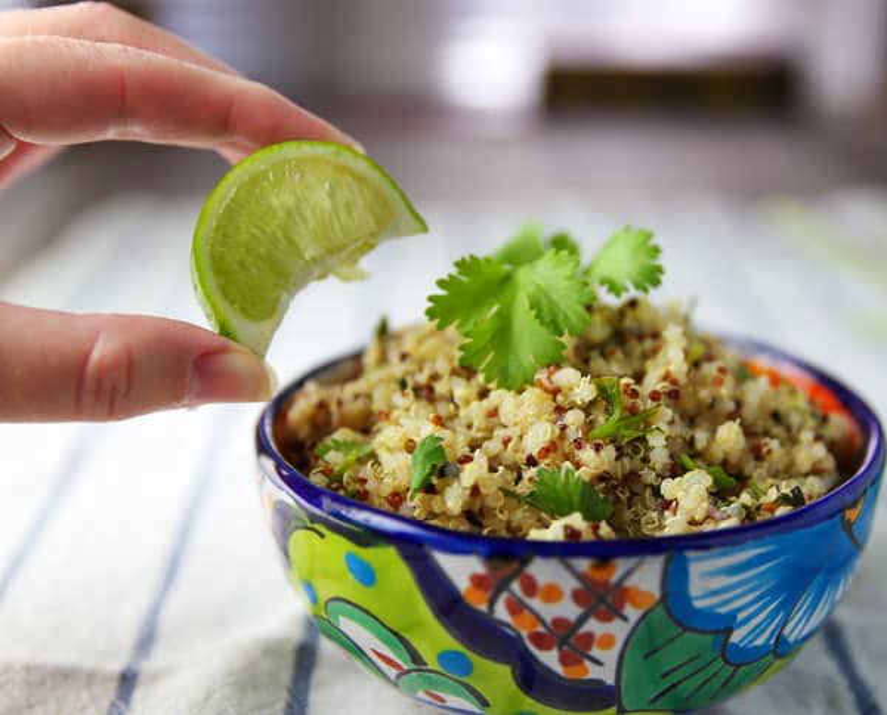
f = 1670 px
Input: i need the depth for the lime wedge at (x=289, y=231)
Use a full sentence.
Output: From the viewpoint of this photo, the lime wedge at (x=289, y=231) is 0.364 m away.
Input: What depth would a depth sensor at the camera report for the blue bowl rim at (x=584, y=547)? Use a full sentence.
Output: Relative to the camera, the blue bowl rim at (x=584, y=547) sits at a depth of 0.313 m.
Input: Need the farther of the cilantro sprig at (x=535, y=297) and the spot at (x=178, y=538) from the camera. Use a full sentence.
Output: Comparing the spot at (x=178, y=538) and the cilantro sprig at (x=535, y=297), the more distant object is the spot at (x=178, y=538).
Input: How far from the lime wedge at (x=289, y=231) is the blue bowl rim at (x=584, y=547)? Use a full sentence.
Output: The distance from the blue bowl rim at (x=584, y=547) to the lime wedge at (x=289, y=231) is 0.101 m.
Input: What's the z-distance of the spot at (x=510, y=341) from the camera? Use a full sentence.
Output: Relative to the camera, the spot at (x=510, y=341) sits at a depth of 0.361 m.
